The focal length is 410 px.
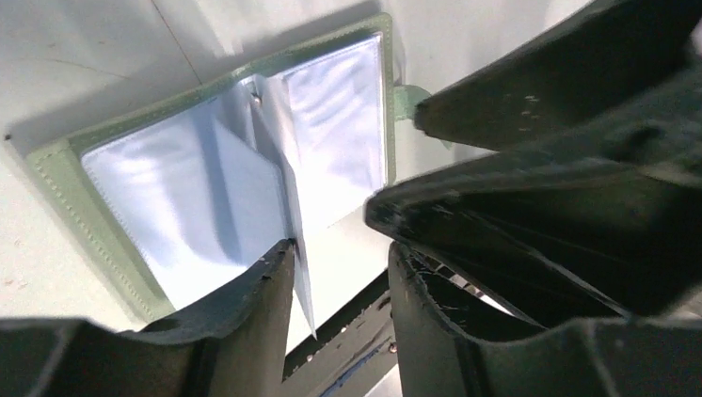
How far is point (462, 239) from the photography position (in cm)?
11.9

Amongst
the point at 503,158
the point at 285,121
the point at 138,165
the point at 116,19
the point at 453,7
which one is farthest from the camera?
the point at 453,7

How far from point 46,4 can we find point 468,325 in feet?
0.459

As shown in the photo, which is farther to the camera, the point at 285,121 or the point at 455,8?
the point at 455,8

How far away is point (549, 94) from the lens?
0.143 metres

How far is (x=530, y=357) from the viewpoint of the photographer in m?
0.041

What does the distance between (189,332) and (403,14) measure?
18.7cm

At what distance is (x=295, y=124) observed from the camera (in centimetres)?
18.9

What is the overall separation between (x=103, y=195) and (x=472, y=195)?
0.131 meters

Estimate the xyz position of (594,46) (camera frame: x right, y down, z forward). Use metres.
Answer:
(0.077, -0.048, 0.129)

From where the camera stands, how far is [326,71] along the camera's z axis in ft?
0.612

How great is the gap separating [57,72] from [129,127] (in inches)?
1.07

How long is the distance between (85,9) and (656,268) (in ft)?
0.554

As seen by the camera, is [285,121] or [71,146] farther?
[285,121]

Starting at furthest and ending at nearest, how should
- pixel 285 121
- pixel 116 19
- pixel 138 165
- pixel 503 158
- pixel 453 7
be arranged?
pixel 453 7, pixel 285 121, pixel 138 165, pixel 116 19, pixel 503 158

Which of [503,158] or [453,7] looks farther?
[453,7]

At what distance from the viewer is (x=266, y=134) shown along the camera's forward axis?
0.597 ft

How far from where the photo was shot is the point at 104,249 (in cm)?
15.9

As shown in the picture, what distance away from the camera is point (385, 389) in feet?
1.339

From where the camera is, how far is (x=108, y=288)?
0.550 ft

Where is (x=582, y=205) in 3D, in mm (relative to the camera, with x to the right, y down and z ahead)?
(54, 2, 96)

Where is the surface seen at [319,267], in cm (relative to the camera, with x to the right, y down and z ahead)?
(-2.0, 4.3, 25.5)

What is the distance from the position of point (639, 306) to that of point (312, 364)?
9.78 inches
